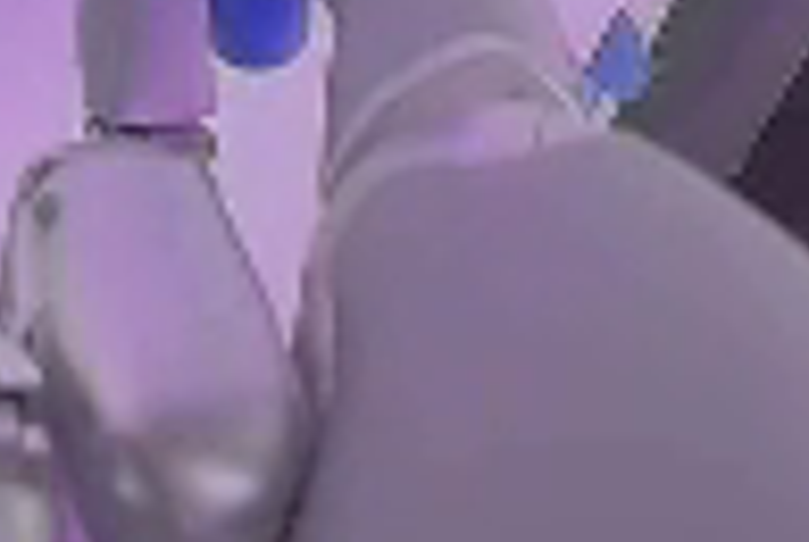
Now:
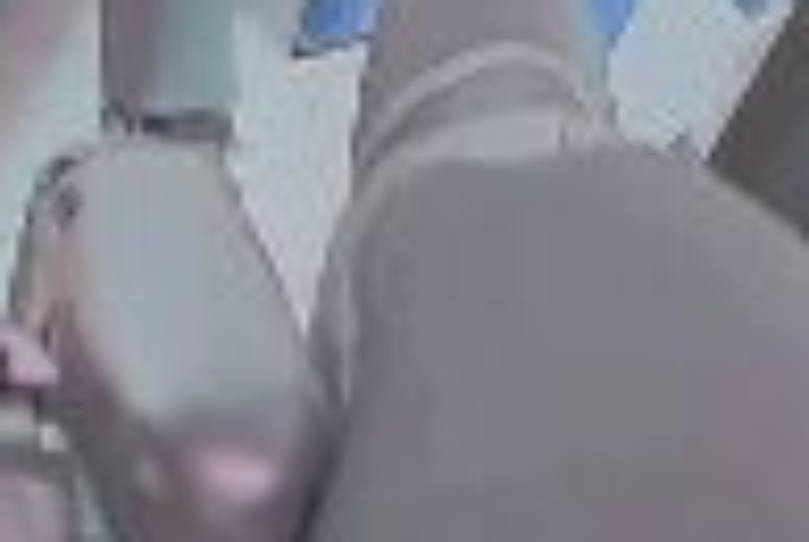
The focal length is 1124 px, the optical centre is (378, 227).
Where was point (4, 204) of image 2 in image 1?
out of view
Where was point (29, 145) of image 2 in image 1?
out of view
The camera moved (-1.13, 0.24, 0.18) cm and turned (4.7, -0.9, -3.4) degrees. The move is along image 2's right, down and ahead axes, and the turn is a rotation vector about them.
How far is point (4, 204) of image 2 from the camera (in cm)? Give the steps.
In image 1: out of view, so can't triangulate
Depth by eye ≈ 15.3 cm
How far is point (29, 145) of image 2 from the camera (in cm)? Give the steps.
In image 1: out of view, so can't triangulate
Depth by eye ≈ 14.8 cm
